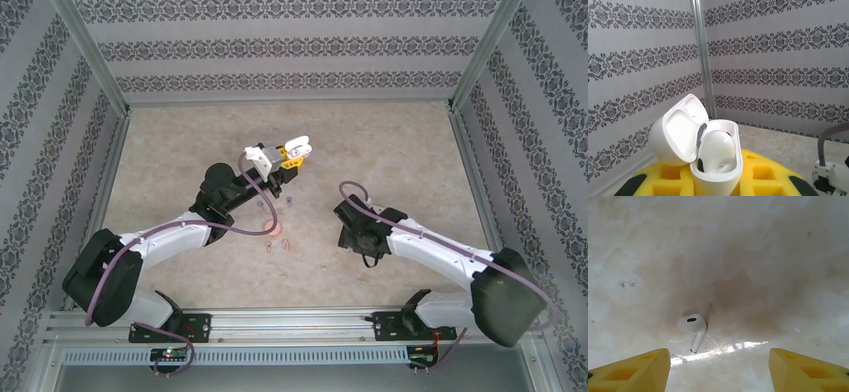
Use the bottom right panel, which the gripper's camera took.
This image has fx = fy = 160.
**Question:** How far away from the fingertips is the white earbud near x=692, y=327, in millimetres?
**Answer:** about 44 mm

